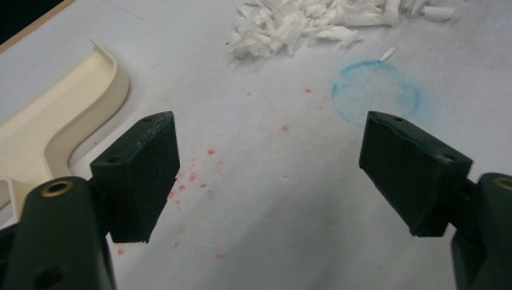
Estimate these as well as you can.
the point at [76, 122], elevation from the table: 1.7 cm.
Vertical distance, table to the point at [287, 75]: 0.0 cm.
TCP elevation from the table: 3.6 cm.
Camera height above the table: 12.3 cm.
